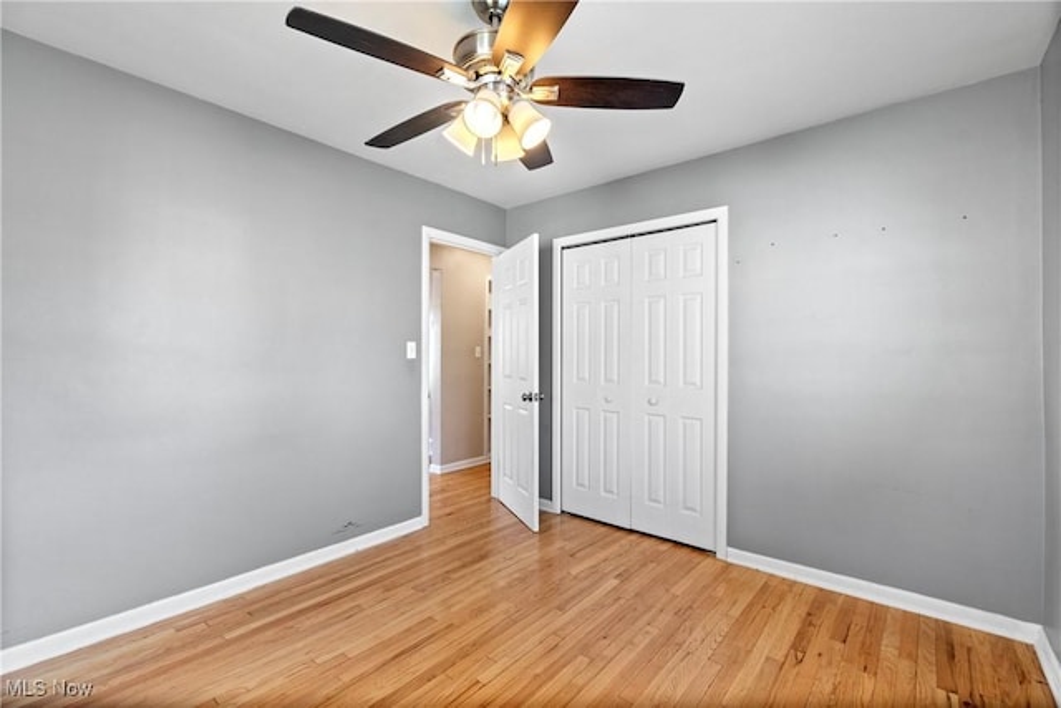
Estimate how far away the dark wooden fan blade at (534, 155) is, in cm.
212.1
